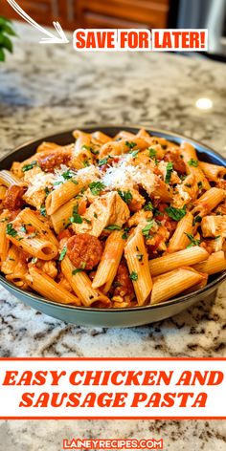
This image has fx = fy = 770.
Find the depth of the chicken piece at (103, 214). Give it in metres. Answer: Roughly 0.499 m from the viewpoint.
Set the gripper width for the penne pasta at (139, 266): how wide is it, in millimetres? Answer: I'd say 12 mm.
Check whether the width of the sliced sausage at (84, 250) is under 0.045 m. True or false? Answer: True
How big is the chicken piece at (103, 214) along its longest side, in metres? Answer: close to 0.037 m
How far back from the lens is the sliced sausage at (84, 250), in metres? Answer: Somewhere near 0.492 m.
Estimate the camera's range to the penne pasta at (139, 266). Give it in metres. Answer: Looks like 0.491 m.
